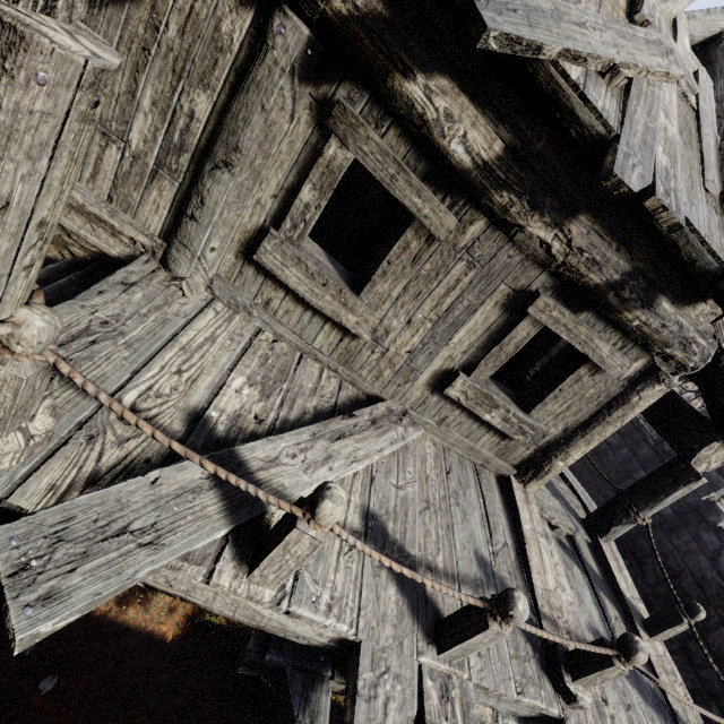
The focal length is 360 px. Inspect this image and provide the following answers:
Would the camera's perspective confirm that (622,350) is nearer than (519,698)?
No

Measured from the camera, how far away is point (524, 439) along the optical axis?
434 cm

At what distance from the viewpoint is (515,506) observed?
175 inches

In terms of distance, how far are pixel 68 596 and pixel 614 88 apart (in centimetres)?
452

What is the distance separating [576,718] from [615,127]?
463 cm

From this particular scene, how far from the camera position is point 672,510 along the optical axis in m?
9.08

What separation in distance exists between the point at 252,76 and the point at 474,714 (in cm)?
472

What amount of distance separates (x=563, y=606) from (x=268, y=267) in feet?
15.0

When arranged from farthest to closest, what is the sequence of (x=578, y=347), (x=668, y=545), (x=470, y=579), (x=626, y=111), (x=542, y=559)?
(x=668, y=545) → (x=542, y=559) → (x=578, y=347) → (x=470, y=579) → (x=626, y=111)

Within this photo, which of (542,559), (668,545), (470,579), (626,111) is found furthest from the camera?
(668,545)

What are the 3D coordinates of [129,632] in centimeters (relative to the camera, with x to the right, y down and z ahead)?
(-222, 258, 345)

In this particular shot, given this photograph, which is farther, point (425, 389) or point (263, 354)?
point (425, 389)

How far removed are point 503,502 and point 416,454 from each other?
1.53m

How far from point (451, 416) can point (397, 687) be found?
2630 mm

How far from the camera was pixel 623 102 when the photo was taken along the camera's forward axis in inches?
108

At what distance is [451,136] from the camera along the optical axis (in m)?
2.79

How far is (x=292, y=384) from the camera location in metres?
3.46

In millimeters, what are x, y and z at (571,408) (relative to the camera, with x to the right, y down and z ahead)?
(2434, 545, 4199)

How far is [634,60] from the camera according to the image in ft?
8.89

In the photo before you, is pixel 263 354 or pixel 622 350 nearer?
pixel 263 354

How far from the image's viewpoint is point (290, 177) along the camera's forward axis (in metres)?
3.11

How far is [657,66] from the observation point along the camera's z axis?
2900mm

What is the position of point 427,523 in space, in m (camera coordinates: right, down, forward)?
(0.61, 1.51, 3.39)
